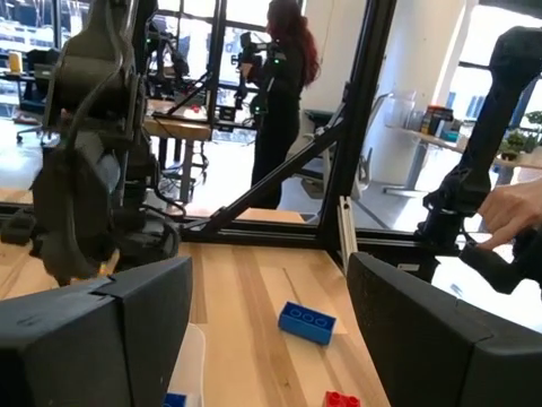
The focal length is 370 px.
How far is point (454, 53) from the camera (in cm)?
390.3
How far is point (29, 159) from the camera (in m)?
3.429
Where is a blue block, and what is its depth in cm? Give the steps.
Pixel: (304, 322)
Opposite edges: (280, 314), (331, 332)
Size in pixels = sqrt((331 - 280)^2 + (332 - 314)^2) = 54 px
Physical size ≈ 6.4 cm
Depth = focal length * physical size / size in pixels = 370 * 6.4 / 54 = 43.9 cm
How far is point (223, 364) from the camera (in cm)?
39.1
